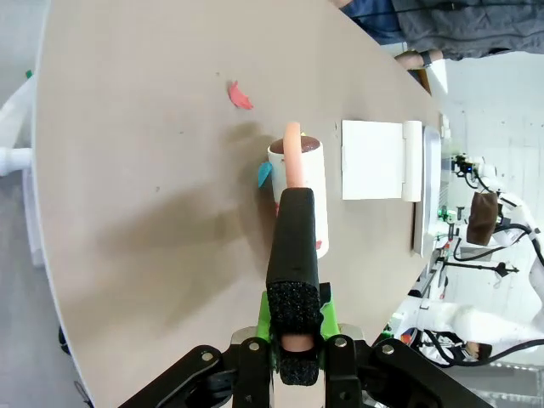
> Can you tell how far the blue scrap at column 264, row 174 is from the camera?
0.264 metres
> Tell me how far it is between the red scrap at column 240, row 96 and the worktop at column 144, row 212.
0.119 metres
> Report the point-to-point distance between the spot at pixel column 382, row 246 and the blue scrap at column 264, row 174.
0.371 metres
> Does the gap between the lens and the roller at column 308, row 195 exceed 0.1 metres? Yes or no?
yes
> depth check: the spot at pixel column 315, row 57 vs the spot at pixel column 450, row 385, which is farther
the spot at pixel column 315, row 57
> Tell me the distance from the viewpoint to the worktop at column 144, row 212.
0.181 metres
